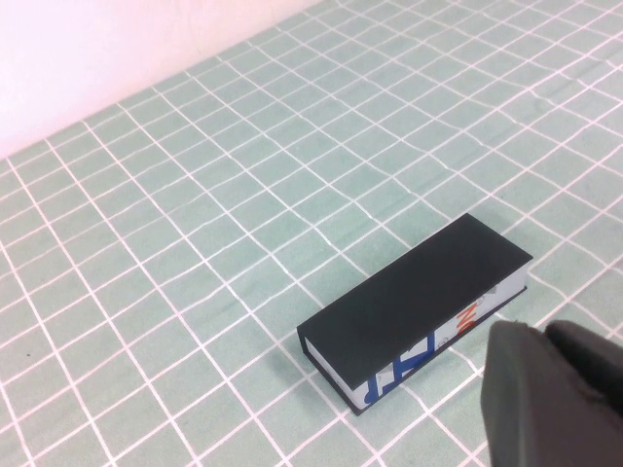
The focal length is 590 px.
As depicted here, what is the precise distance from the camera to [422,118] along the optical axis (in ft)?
2.07

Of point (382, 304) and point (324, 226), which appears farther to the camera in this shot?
point (324, 226)

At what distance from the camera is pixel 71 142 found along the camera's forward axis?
2.315 feet

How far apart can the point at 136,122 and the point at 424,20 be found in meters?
0.39

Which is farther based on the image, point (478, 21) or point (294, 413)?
point (478, 21)

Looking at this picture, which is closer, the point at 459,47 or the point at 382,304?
the point at 382,304

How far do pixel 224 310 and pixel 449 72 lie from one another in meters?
0.39

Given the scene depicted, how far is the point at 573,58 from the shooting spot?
653mm

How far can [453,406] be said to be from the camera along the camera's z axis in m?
0.41

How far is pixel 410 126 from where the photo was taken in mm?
624

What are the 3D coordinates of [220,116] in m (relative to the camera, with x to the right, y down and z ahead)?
(-0.103, -0.149, 0.696)

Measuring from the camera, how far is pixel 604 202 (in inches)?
19.98

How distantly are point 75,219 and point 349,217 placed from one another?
0.29 metres

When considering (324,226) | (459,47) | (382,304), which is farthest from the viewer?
(459,47)

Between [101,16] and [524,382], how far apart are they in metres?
0.70

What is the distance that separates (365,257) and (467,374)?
137 mm

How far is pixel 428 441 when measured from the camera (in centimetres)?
39.7

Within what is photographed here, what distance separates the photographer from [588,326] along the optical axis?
1.422ft

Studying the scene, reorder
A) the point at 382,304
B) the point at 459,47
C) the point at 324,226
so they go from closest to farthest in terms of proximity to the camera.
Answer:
the point at 382,304, the point at 324,226, the point at 459,47

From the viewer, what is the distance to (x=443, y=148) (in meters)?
0.59

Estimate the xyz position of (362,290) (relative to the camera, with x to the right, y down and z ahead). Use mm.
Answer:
(40, 36, 432)

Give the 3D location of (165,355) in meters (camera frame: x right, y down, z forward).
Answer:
(-0.115, 0.092, 0.479)

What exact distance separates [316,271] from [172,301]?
0.13 metres
